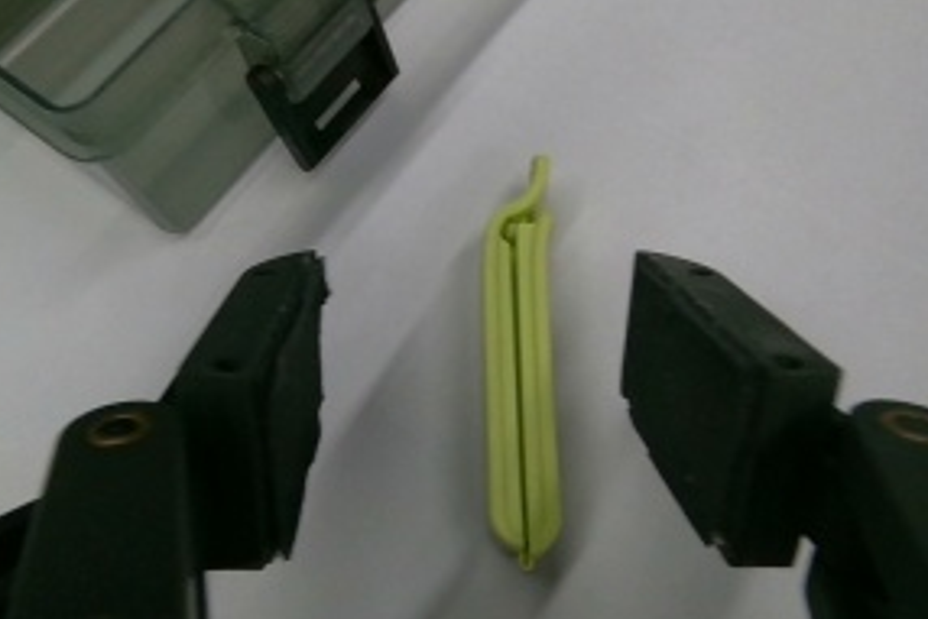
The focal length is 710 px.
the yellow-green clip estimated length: 58 millimetres
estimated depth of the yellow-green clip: 107 millimetres
